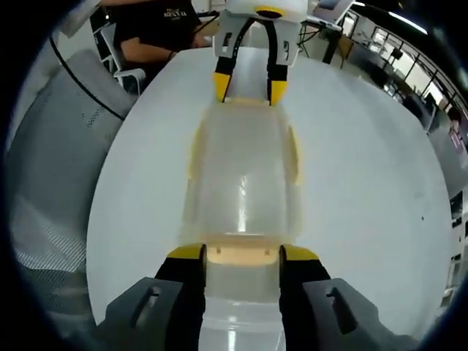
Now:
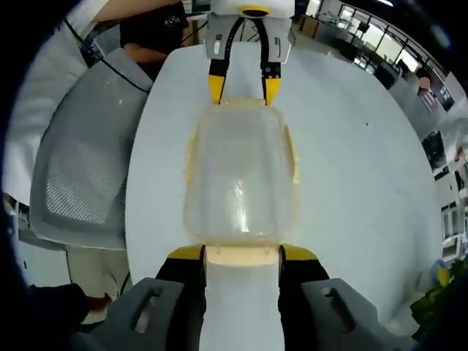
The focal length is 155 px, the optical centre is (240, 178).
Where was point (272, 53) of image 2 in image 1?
moved
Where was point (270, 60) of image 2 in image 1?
moved
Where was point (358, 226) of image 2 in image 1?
out of view
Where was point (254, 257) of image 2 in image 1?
moved
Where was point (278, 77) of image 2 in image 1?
moved
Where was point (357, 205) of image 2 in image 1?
out of view
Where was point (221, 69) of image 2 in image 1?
moved
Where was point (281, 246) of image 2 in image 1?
on the gripper
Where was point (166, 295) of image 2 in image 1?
on the gripper
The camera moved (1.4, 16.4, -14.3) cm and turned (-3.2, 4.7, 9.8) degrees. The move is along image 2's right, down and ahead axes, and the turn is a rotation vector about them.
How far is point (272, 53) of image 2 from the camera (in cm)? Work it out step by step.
Match in image 1: it moved, so can't triangulate
Estimated depth ≈ 13.5 cm
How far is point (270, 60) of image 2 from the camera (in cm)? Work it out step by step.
Match in image 1: it moved, so can't triangulate
Estimated depth ≈ 14.2 cm
